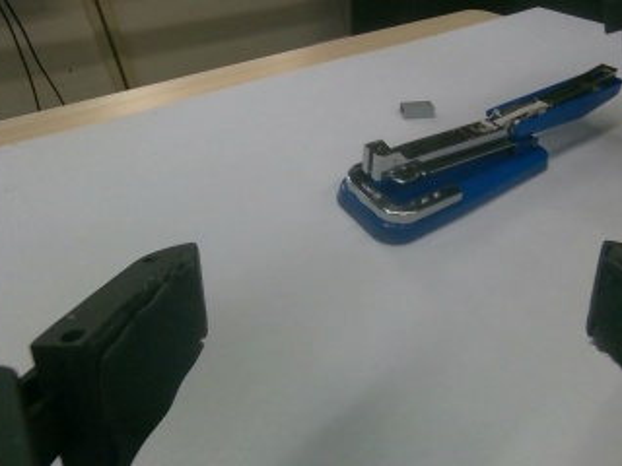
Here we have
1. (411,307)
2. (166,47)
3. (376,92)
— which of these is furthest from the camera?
(166,47)

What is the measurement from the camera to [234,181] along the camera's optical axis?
262mm

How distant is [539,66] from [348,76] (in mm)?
183

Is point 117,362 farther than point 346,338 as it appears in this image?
No

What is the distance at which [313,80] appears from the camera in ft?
1.201

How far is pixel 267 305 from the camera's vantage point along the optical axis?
0.190 m

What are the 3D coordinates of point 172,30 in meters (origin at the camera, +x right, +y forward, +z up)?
(-0.431, 1.360, 0.635)

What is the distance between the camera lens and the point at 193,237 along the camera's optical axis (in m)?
0.225

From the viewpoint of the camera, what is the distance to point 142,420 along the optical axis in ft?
0.239

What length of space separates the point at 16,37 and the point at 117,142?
1.097 metres

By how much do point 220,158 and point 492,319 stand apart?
19.2 centimetres

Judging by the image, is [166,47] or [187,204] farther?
[166,47]

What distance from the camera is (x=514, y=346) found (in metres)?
0.166

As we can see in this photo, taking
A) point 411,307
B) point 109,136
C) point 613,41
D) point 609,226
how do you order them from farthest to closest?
1. point 613,41
2. point 109,136
3. point 609,226
4. point 411,307

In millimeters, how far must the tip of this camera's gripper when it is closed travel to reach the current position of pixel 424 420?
72

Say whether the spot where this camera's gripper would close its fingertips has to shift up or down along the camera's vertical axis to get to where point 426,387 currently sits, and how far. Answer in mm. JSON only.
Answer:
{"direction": "down", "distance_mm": 51}

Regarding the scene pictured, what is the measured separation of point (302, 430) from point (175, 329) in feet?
0.282

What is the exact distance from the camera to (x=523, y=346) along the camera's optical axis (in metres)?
0.166

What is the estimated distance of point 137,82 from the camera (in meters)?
1.379

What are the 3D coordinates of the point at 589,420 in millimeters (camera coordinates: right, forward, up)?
(100, 142, -68)

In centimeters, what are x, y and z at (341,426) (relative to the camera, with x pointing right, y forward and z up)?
(1.1, 14.8, -6.8)

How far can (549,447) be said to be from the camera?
0.136 m

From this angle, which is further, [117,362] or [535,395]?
[535,395]

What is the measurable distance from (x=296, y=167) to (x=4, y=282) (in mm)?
159

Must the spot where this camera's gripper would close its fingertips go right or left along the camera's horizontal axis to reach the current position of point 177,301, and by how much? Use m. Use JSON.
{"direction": "left", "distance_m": 0.046}

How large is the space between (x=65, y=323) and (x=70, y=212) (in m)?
0.204

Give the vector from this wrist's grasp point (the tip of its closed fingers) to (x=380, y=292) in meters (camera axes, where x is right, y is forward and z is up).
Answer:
(0.011, 0.079, -0.020)
